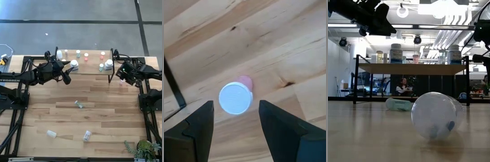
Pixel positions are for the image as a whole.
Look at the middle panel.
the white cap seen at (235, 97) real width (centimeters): 2.7
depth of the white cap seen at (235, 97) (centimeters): 12.1
